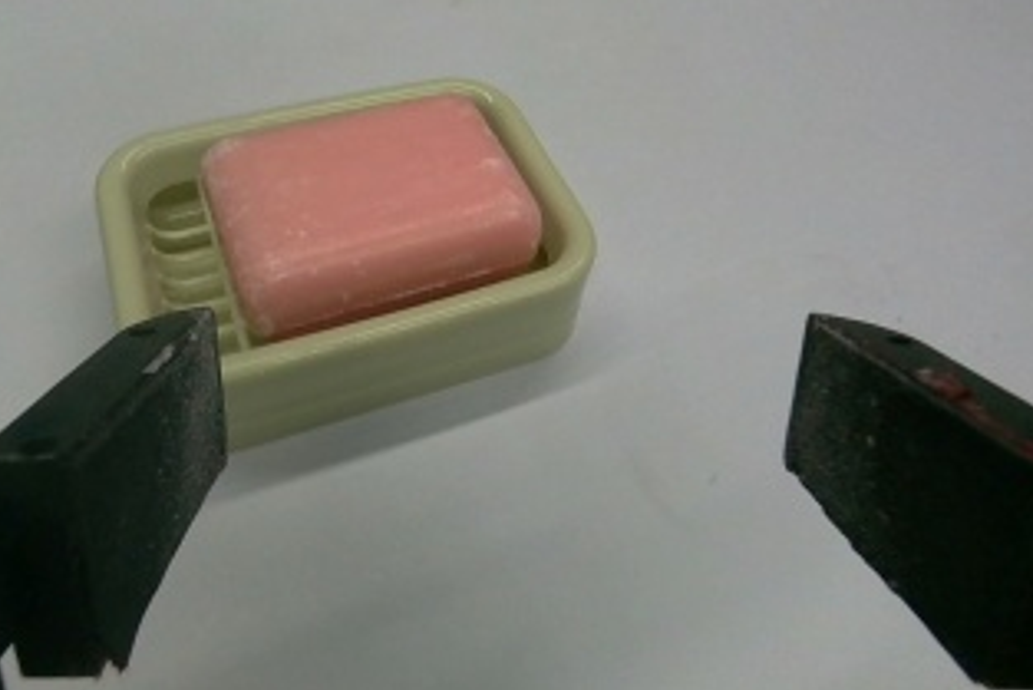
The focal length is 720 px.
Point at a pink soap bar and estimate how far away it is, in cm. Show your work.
Position in the image: (374, 206)
Opposite edges: (225, 247), (516, 169)
Size in pixels = sqrt((516 - 225)^2 + (247 - 169)^2) = 301 px
Real size: about 7.4 cm
Distance from the camera = focal length * real size / size in pixels = 720 * 7.4 / 301 = 17.7 cm
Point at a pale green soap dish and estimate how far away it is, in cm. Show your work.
Position in the image: (305, 381)
Opposite edges: (115, 313), (564, 190)
Size in pixels = sqrt((564 - 115)^2 + (313 - 190)^2) = 466 px
Real size: about 11.9 cm
Distance from the camera = focal length * real size / size in pixels = 720 * 11.9 / 466 = 18.4 cm
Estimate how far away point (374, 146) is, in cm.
18.2
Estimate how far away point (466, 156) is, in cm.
18.3
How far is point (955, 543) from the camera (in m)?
0.070
